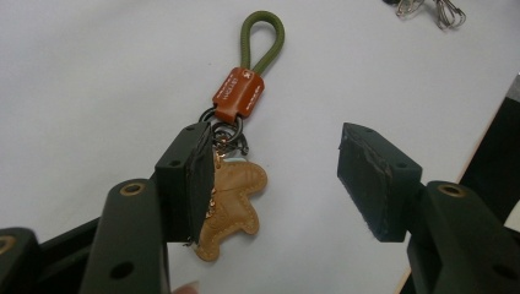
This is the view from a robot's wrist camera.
- Determine the physical width of the brown tag at <237, 96>. Measure in metres.
- around 0.024m
- If I drew a straight line from the brown tag at <237, 96> to the tan leather charm at <240, 177>, how long would it be in metres?
- around 0.052m
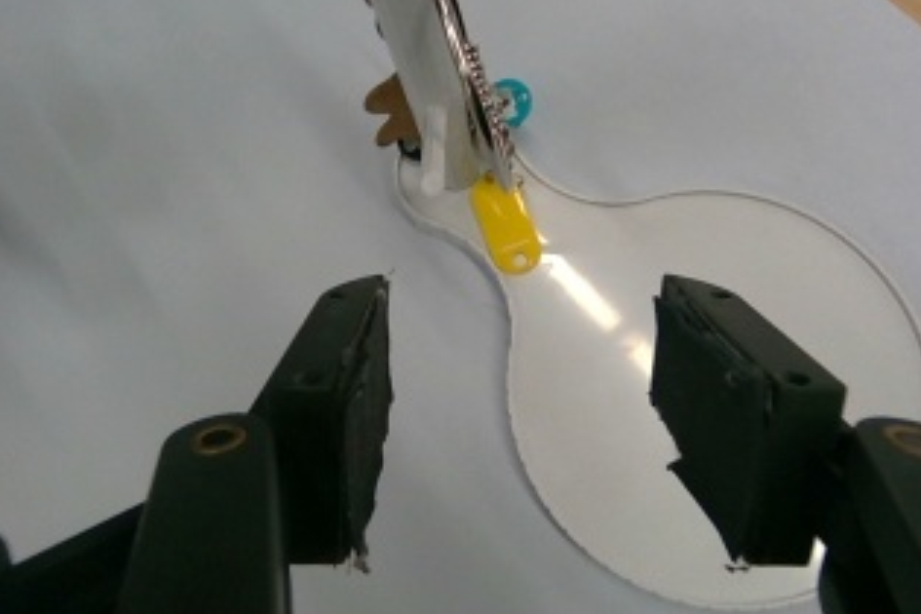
- Determine the physical width of the yellow tag. Measure in metres.
- around 0.021m
